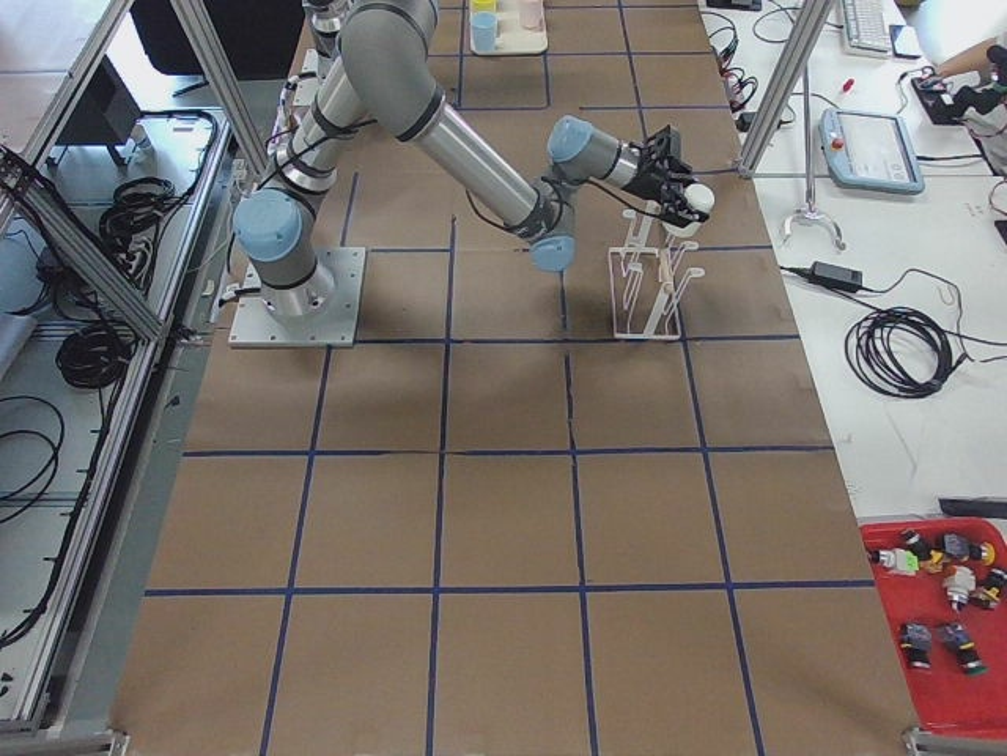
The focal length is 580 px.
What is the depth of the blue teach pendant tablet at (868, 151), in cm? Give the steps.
Opposite edges: (823, 147), (914, 155)
Physical size ≈ 23.2 cm
Size in pixels = √((914 - 823)² + (155 - 147)²) = 91 px
Depth = focal length × physical size / size in pixels = 580 × 23.2 / 91 = 147.9 cm
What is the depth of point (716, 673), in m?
0.882
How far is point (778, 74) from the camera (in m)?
1.207
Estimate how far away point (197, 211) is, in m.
2.259
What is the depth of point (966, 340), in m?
1.259
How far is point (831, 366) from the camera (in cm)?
123.1
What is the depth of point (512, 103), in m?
1.558
